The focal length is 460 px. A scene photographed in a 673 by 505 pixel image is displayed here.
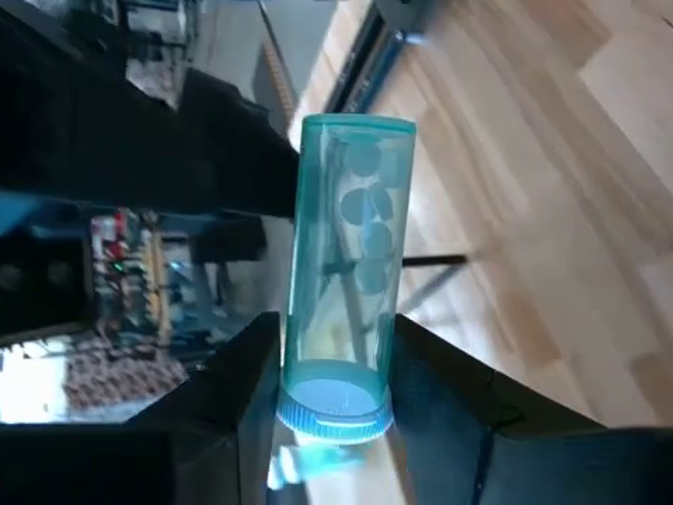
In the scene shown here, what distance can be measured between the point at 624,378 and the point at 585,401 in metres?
0.04

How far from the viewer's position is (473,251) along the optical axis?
455 millimetres

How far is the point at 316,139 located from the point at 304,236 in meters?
0.02

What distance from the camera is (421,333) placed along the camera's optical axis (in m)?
0.09

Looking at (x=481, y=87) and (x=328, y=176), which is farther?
(x=481, y=87)

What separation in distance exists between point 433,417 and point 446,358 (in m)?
0.01

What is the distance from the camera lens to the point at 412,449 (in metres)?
0.09

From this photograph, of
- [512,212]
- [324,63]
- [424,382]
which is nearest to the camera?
[424,382]

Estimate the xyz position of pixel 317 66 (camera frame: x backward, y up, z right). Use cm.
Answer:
(-74.6, 30.5, -3.3)

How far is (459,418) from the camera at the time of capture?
0.226 feet

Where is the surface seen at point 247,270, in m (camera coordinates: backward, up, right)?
(-4.253, -0.166, -0.850)

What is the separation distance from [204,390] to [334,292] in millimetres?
39

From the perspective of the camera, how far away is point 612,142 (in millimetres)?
331

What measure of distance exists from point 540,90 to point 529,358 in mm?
222

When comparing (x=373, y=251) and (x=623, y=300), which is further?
(x=623, y=300)

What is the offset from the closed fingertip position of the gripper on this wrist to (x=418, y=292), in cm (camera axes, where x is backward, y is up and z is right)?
(-42.7, -2.6, 9.3)

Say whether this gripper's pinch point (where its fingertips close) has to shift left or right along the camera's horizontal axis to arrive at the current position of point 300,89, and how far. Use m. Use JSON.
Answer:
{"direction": "left", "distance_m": 0.238}

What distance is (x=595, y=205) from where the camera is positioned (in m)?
0.34

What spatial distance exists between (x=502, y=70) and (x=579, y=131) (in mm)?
99

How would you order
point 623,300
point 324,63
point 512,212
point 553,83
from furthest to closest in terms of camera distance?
point 324,63
point 512,212
point 553,83
point 623,300

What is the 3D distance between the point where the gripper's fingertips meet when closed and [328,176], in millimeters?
39

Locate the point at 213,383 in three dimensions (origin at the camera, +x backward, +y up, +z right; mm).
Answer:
(-67, -20, -19)

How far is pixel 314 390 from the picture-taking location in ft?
0.31

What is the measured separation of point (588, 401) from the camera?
356 mm

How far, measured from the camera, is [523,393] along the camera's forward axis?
7.1cm

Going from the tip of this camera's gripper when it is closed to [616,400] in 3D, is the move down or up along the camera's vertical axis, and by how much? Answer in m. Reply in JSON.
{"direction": "down", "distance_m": 0.085}

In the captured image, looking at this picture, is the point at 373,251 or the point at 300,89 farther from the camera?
the point at 300,89
